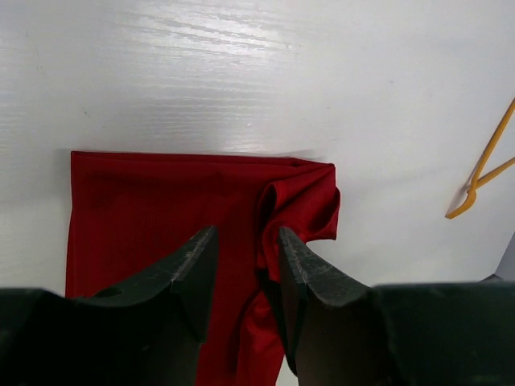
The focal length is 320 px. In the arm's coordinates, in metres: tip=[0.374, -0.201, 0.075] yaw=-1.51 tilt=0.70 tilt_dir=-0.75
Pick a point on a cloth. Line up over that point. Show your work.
Cloth: pixel (140, 204)
Going straight down, the gripper lands at: (199, 189)
Offset right in the picture ≈ -0.036 m
Offset up in the picture ≈ -0.002 m
Picture right, in the arm's axes = (cos(yaw), sin(yaw)) = (cos(-1.51), sin(-1.51)) = (0.061, -0.998)
Picture up, in the arm's axes = (-sin(yaw), cos(yaw)) = (0.998, 0.061)
Move = offset right × picture right + offset up × picture up = -0.036 × (0.061, -0.998) + (-0.002) × (0.998, 0.061) = (-0.004, 0.036) m
Target = tip + move = (0.374, -0.201) + (-0.004, 0.036) = (0.370, -0.165) m
Length of the move = √((-0.004)² + 0.036²) = 0.036 m
Lined up before the move (within 0.02 m)? 0.036 ≥ 0.02, so no
